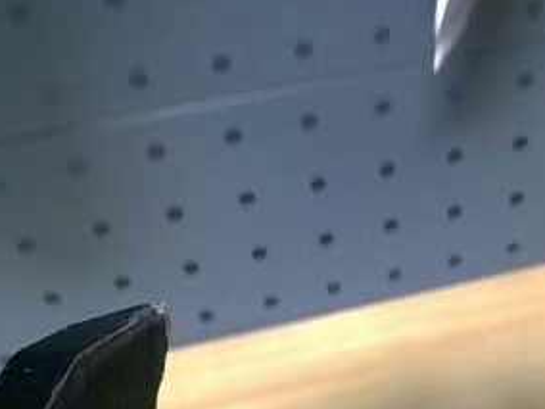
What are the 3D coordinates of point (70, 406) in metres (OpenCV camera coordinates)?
(-0.020, 0.020, 0.074)

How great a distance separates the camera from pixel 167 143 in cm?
24.2

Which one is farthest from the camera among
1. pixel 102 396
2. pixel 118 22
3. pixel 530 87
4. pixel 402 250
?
pixel 402 250

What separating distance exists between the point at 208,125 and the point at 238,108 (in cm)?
1.1

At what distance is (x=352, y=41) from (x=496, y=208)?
0.294ft

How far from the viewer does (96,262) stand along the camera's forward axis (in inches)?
10.44

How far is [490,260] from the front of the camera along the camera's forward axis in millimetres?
289

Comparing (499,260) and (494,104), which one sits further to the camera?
(499,260)

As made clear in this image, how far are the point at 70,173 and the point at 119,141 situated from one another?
0.02 m

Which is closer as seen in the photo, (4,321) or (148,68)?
(148,68)

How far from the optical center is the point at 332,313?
0.29 m

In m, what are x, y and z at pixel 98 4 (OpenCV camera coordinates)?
(-0.047, -0.054, 0.216)

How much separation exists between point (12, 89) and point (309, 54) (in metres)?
0.09

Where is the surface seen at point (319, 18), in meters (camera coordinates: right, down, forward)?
(0.014, -0.054, 0.225)

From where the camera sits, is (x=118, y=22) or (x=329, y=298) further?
(x=329, y=298)

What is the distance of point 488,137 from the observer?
25.7 centimetres

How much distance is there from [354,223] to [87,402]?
0.20m

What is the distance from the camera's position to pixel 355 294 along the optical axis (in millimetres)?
289

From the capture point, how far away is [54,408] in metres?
0.07

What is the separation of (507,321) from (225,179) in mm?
117

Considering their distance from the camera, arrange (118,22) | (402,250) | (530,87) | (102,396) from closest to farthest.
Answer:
(102,396)
(118,22)
(530,87)
(402,250)

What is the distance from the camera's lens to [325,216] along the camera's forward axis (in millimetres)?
267

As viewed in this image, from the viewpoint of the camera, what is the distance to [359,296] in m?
0.29
